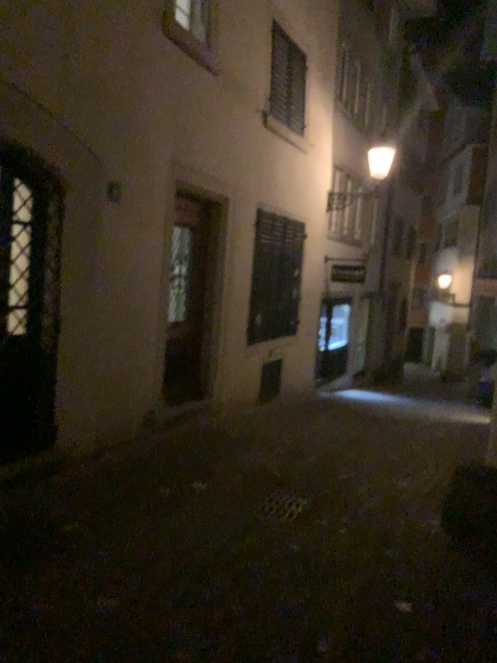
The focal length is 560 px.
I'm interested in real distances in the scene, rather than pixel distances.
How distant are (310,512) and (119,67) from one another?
13.0ft

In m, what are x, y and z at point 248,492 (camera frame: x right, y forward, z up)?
(0.01, 4.75, -1.43)

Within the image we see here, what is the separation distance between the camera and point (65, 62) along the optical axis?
4.16 meters

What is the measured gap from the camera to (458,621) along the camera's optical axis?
9.44 feet

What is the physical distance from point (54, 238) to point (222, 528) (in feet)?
8.60

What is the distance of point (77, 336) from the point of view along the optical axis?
4.77 metres

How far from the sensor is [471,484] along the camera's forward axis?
13.0 feet

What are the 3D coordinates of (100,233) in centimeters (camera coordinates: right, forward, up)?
(-128, 486, 79)

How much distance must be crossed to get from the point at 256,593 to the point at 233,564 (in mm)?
346

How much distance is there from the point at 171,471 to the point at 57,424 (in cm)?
105

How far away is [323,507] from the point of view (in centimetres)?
450

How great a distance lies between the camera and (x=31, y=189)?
14.2ft

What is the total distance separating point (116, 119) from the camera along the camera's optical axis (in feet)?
15.7

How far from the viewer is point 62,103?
4230mm

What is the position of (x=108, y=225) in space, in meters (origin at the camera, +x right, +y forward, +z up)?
(-1.22, 4.92, 0.87)

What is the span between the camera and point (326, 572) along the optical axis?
11.0 ft
